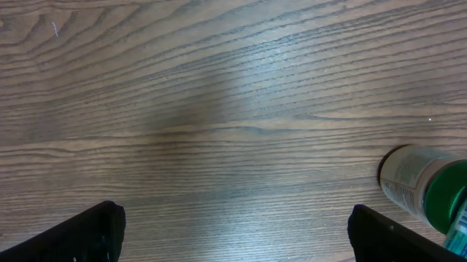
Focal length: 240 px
Operator: Would you need to subtract from the mint-green packet at (454, 244)'s x-coordinate to reach the centre's x?
Robot: Yes.
Operator: If the gripper moves left in the camera's view, relative to the bottle at (422, 172) is it heading toward it or away from it?
Robot: Away from it.
